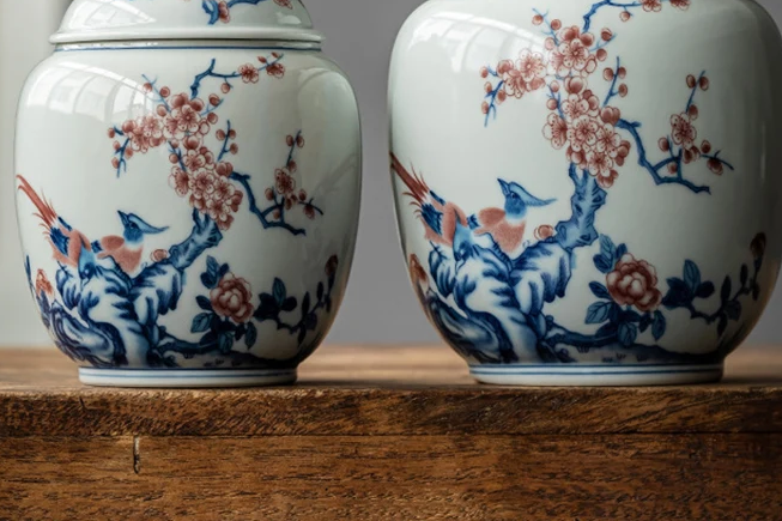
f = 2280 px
The jar base ring at column 595, row 375 has a depth from the camera of 94.5 cm.
The point at column 577, row 340 is at a depth of 93.9 cm.
Seen from the camera, the small porcelain jar at column 590, row 134 lies at a depth of 92.7 cm.
The vector from the jar base ring at column 595, row 375 to the point at column 187, row 296 has a length of 17.2 cm.
